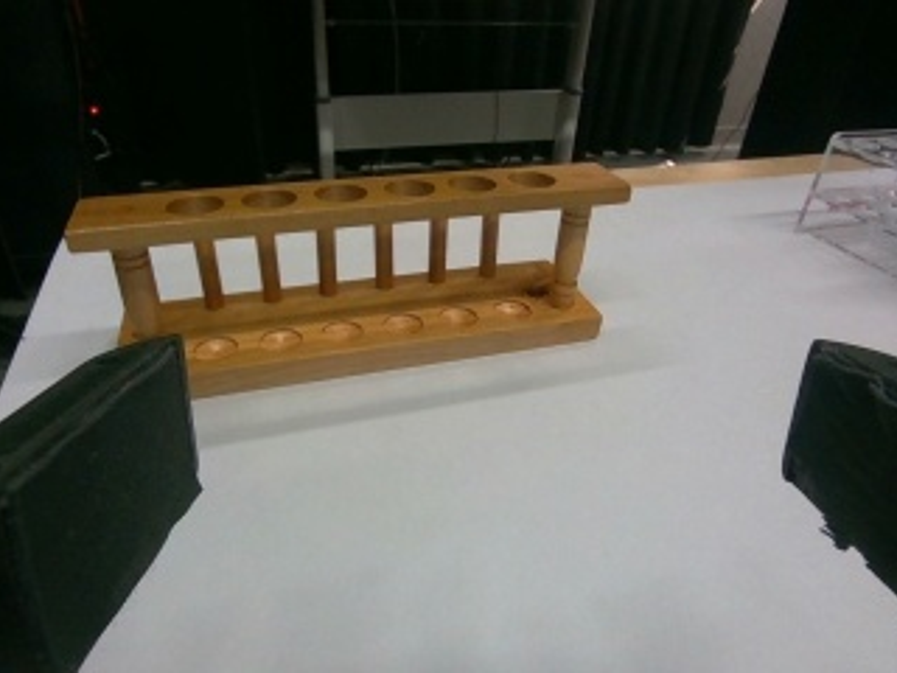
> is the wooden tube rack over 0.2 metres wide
No.
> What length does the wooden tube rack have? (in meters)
0.215
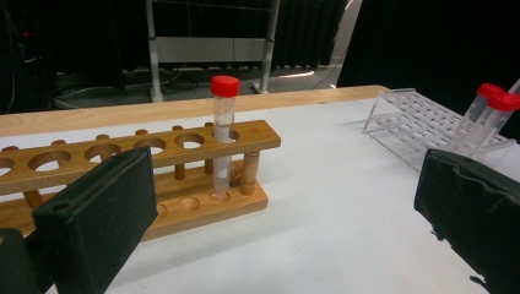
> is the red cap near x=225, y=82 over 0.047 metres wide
No.
